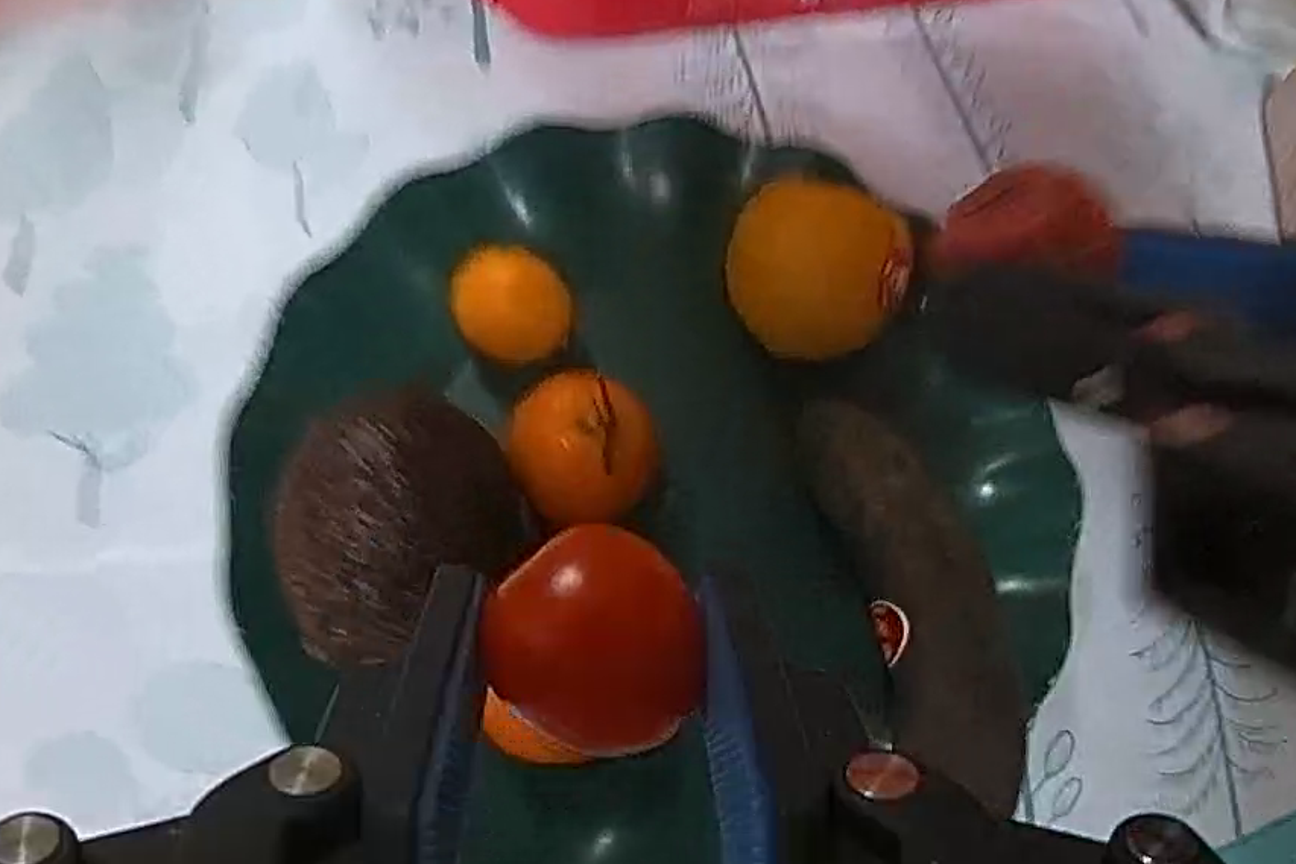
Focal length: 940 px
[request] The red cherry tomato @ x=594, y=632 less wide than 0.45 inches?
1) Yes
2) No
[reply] 2
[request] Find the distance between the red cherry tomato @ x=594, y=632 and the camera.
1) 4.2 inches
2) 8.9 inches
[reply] 1
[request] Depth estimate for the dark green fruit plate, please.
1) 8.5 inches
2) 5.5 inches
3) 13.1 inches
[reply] 1
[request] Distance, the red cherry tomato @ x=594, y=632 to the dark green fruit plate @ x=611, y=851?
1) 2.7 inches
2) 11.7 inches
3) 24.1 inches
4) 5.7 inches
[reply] 4
